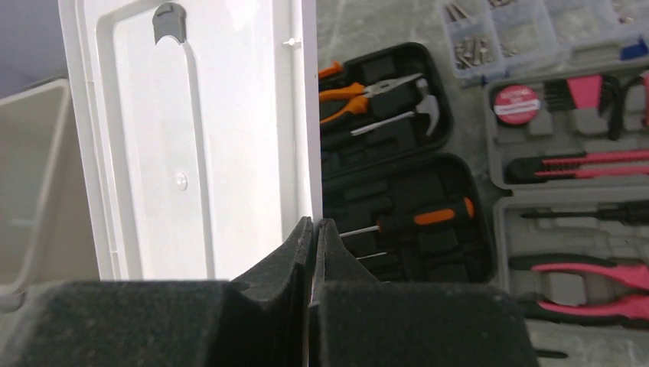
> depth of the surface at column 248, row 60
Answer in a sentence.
The range from the camera to the surface at column 248, row 60 is 15.8 centimetres.
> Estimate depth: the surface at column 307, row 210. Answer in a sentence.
The distance from the camera to the surface at column 307, row 210 is 14.8 centimetres.
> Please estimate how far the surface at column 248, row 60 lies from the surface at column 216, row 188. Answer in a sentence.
The direct distance between the surface at column 248, row 60 and the surface at column 216, row 188 works out to 7.1 centimetres.
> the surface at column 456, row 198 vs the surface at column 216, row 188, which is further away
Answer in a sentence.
Comparing the surface at column 216, row 188 and the surface at column 456, row 198, the more distant object is the surface at column 456, row 198.
